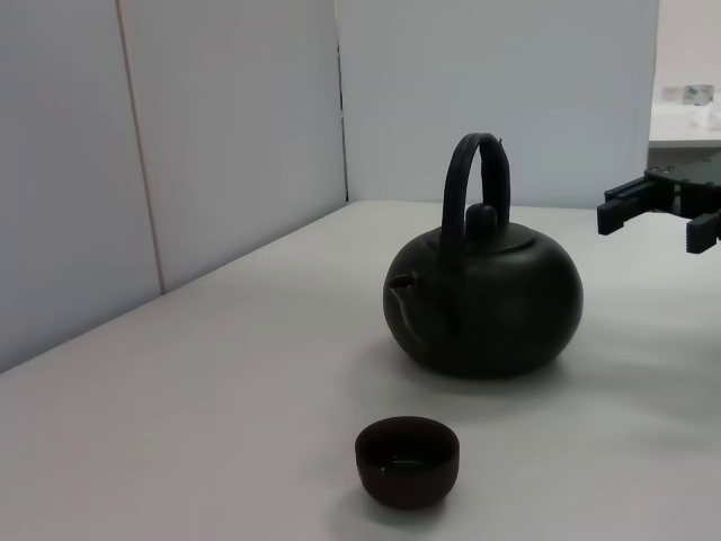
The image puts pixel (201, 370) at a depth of 501 millimeters.
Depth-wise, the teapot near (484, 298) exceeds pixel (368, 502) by 76 millimeters.
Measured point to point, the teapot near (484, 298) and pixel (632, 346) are 140 millimeters apart.
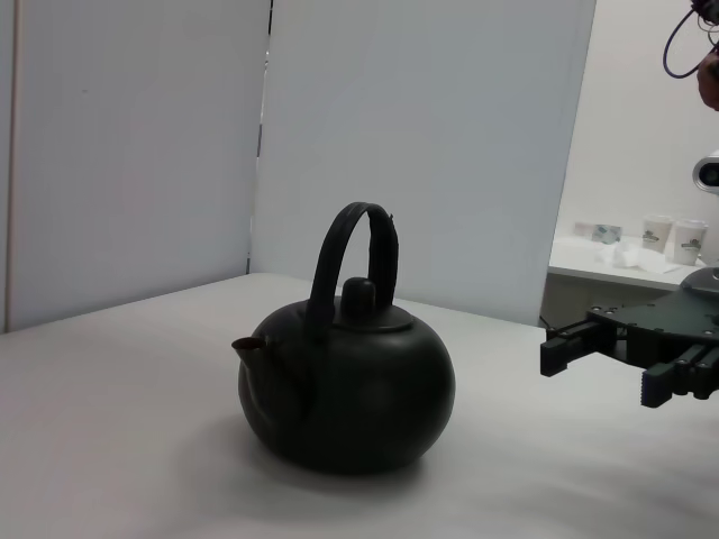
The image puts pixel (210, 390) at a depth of 508 millimeters.
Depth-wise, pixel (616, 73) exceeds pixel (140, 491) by 1818 millimeters.
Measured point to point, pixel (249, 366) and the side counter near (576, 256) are 1698 millimeters apart.
